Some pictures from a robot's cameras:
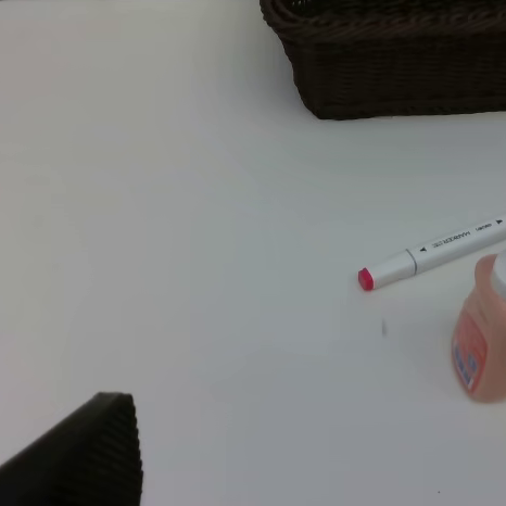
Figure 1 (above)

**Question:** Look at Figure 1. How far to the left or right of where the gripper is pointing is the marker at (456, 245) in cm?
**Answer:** right: 8.0 centimeters

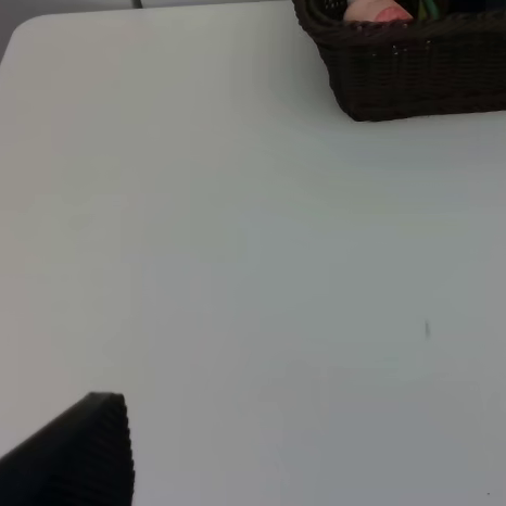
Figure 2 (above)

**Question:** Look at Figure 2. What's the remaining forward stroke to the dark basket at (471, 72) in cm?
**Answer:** approximately 38.1 centimeters

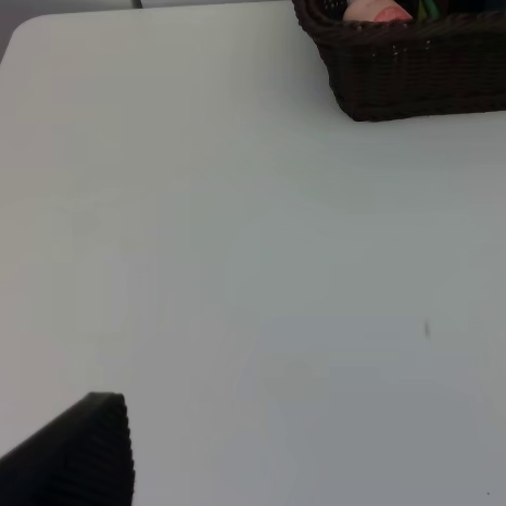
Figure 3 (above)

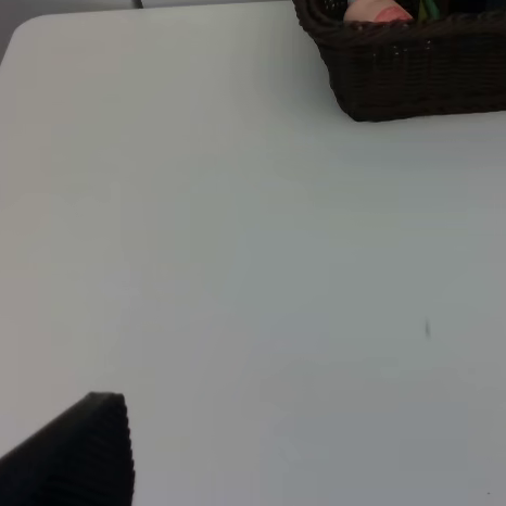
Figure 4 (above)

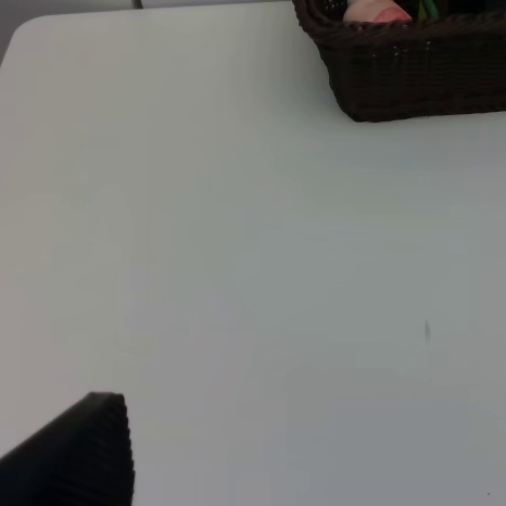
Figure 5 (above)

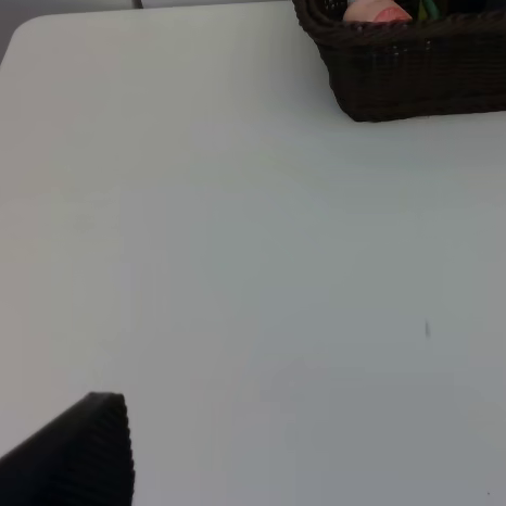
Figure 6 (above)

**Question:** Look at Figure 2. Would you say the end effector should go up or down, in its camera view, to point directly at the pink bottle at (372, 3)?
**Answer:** up

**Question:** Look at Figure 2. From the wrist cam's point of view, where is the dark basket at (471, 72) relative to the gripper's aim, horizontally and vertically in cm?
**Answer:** right: 9.6 centimeters; up: 0.7 centimeters

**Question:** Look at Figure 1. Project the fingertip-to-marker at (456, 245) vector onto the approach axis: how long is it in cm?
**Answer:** approximately 30.6 centimeters

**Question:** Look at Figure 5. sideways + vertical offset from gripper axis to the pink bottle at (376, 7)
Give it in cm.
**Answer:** right: 2.9 centimeters; up: 4.8 centimeters

